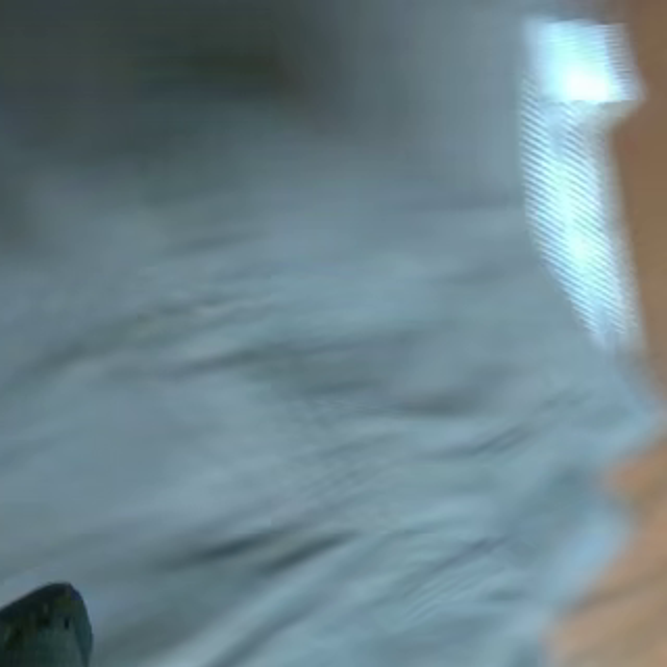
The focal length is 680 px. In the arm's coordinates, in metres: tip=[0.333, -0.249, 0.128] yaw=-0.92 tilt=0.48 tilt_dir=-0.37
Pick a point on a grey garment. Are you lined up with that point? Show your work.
Grey garment: pixel (169, 361)
Where the gripper would land: (235, 400)
Error right in the image ≈ -0.019 m
Error up in the image ≈ 0.015 m
Image right, in the arm's axes = (cos(yaw), sin(yaw)) = (cos(-0.92), sin(-0.92)) = (0.606, -0.796)
Image up, in the arm's axes = (-sin(yaw), cos(yaw)) = (0.796, 0.606)
Move = error right · image right + error up · image up = -0.019 · (0.606, -0.796) + 0.015 · (0.796, 0.606) = (0.000, 0.024) m
New position = tip + move = (0.333, -0.249) + (0.000, 0.024) = (0.333, -0.225) m
Length of the move = √(0.000² + 0.024²) = 0.024 m
Lined up (within 0.02 m)? 0.024 ≥ 0.02, so no
